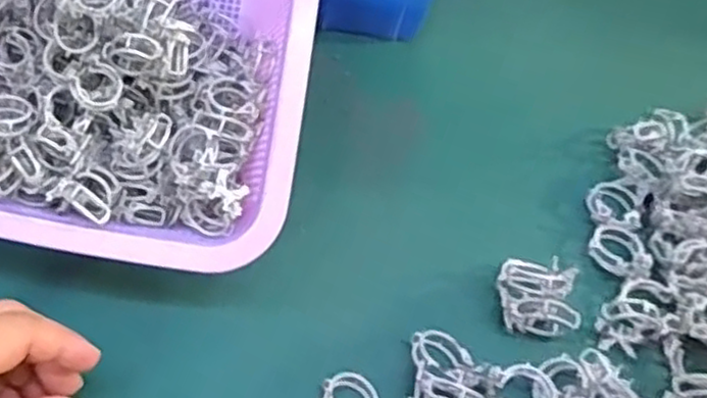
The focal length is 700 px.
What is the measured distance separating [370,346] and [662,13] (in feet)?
1.146

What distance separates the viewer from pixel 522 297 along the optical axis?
15.14 inches

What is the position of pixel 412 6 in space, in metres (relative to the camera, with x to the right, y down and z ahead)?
(0.034, -0.123, 0.455)

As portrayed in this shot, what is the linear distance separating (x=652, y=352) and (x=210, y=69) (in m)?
0.260

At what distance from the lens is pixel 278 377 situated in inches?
14.08

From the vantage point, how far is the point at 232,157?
341mm

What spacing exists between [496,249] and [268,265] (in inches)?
4.93

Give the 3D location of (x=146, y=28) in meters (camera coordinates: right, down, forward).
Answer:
(-0.099, -0.081, 0.316)

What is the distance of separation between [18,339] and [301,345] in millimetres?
150

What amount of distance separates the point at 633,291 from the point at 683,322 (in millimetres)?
25

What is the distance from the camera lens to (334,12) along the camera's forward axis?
1.497 feet

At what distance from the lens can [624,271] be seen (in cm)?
41.4

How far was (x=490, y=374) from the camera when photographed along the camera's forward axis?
1.200ft

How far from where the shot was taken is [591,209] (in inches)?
17.17

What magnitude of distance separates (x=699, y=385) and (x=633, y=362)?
0.028m

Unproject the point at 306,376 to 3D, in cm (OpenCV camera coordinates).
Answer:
(-2.7, 8.5, 36.0)

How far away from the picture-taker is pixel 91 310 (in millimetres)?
359

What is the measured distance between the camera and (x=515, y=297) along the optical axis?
1.267 ft
